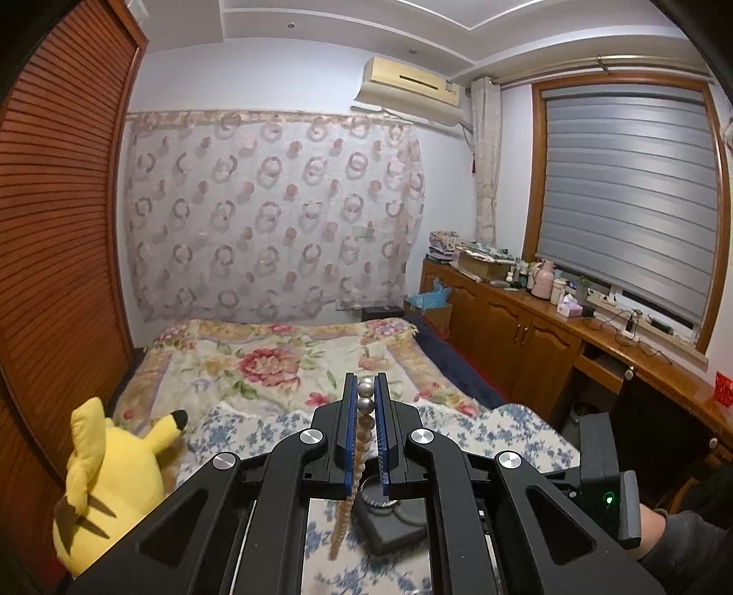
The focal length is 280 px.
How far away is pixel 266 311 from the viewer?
2066mm

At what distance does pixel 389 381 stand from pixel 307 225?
53.27 inches

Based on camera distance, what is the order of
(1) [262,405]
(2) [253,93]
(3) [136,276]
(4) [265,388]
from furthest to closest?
1. (3) [136,276]
2. (2) [253,93]
3. (4) [265,388]
4. (1) [262,405]

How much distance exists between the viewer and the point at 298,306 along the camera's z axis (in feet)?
7.055

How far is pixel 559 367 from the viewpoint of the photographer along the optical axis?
4.024 feet

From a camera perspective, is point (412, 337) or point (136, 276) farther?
point (136, 276)

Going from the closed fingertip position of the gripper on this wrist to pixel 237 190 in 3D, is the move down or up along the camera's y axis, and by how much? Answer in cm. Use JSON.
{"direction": "up", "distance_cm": 87.1}

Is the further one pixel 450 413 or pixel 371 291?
pixel 371 291

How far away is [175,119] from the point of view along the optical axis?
4.199 ft

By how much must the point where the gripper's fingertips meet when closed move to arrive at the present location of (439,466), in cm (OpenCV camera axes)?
(1.9, 0.5, -6.8)

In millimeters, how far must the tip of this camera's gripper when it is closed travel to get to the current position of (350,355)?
1145

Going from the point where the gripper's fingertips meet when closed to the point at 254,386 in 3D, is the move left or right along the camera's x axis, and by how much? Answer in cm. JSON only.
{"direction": "left", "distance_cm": 40.8}

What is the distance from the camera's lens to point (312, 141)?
5.685 ft

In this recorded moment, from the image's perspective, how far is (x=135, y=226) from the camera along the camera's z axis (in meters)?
1.442

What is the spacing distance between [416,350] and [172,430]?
109.1 centimetres

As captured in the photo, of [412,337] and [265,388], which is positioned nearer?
[265,388]

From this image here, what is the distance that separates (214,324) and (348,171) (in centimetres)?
142.3

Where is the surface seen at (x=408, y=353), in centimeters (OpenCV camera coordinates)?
(20.1, 19.5, 130.7)

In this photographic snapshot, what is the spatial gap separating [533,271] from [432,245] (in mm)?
961

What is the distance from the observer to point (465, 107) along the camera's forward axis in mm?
1909

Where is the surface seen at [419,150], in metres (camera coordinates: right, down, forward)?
(0.436, -1.317, 2.012)

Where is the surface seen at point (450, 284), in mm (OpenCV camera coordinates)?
(644, -204, 2084)

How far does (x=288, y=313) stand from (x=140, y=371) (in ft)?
4.470

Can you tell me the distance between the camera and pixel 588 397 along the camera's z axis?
1276mm

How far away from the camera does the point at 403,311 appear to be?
7.647ft

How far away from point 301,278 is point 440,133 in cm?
171.3

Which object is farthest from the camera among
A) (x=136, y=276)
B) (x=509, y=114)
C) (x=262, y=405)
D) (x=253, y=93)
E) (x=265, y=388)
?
(x=509, y=114)
